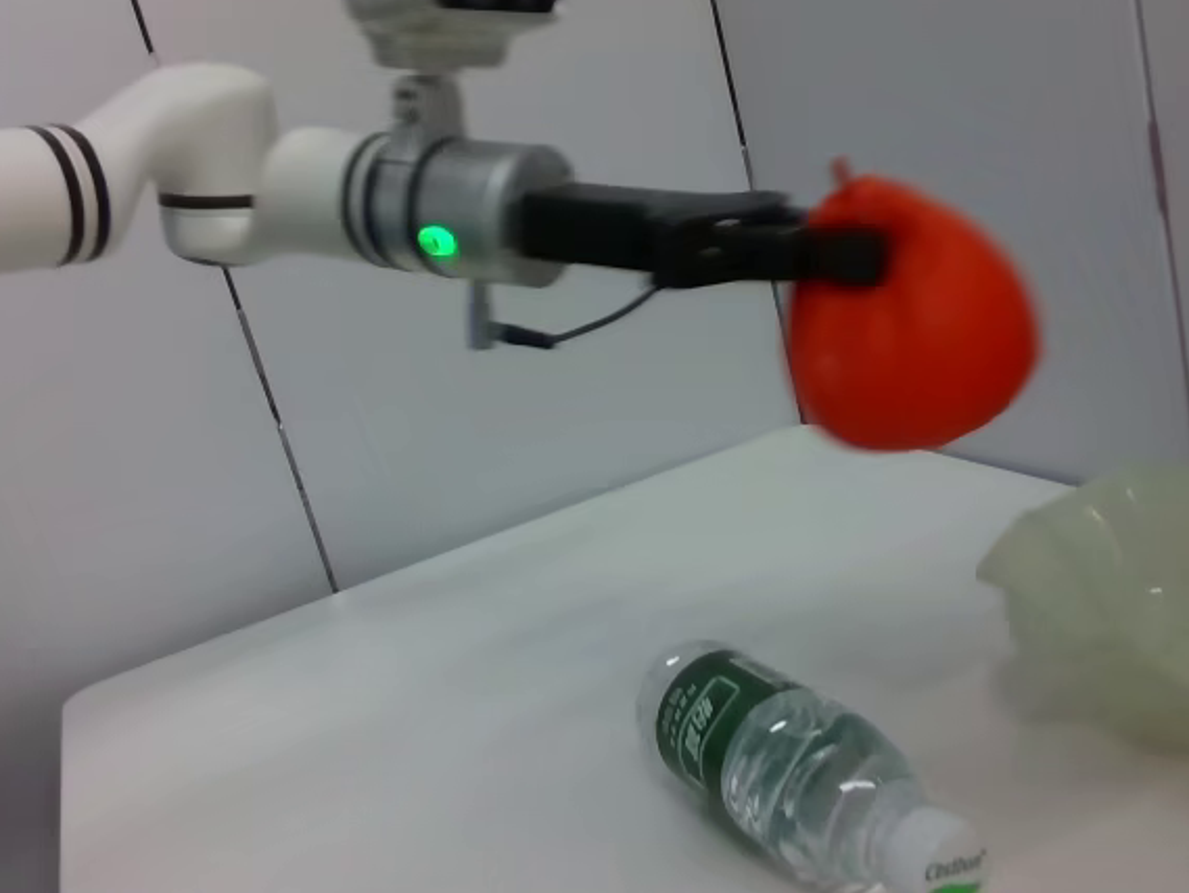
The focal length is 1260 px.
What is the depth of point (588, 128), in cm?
95.9
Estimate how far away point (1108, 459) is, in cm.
74.3
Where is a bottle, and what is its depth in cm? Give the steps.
Pixel: (801, 772)
Endpoints: (762, 848), (868, 721)
Size in the image = sqrt((868 - 762)^2 + (848 - 721)^2) = 165 px
Physical size ≈ 6.1 cm
Distance from the camera = focal length * physical size / size in the image = 1260 * 6.1 / 165 = 46.6 cm
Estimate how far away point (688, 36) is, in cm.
97.4
